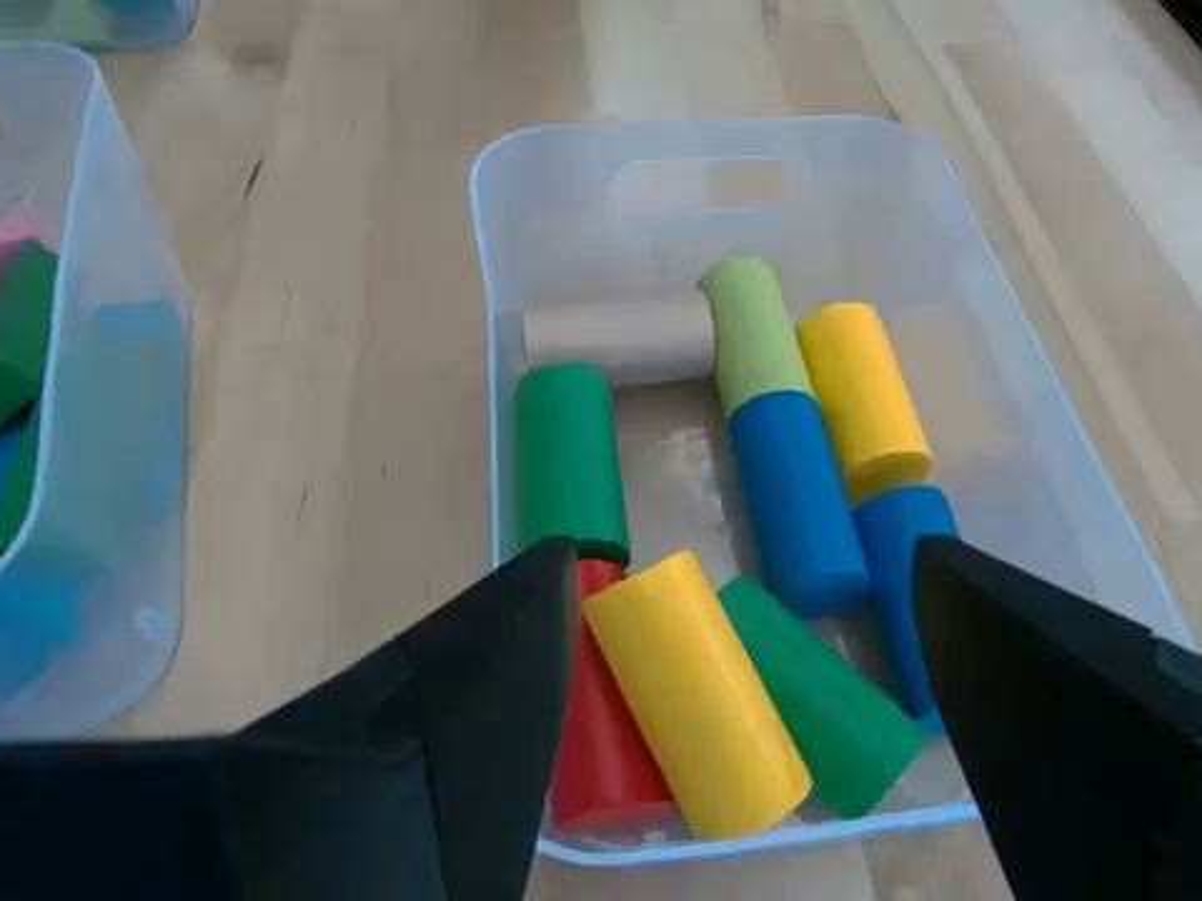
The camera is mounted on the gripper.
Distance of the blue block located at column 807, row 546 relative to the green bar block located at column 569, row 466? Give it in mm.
69

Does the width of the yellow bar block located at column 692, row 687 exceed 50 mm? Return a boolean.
false

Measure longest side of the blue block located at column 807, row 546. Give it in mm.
67

